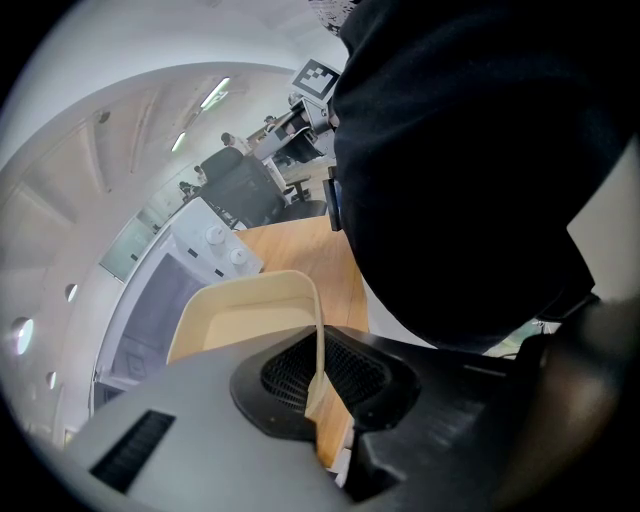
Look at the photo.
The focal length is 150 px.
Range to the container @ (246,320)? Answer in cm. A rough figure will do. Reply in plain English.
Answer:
Depth: 15 centimetres.
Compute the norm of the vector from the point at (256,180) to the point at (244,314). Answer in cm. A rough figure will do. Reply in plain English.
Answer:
roughly 123 centimetres
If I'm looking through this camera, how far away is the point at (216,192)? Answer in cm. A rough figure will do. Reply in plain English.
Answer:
88 centimetres.
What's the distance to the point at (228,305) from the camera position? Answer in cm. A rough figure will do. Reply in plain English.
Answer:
Looks like 15 centimetres.
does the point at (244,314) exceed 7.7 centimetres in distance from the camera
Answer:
yes
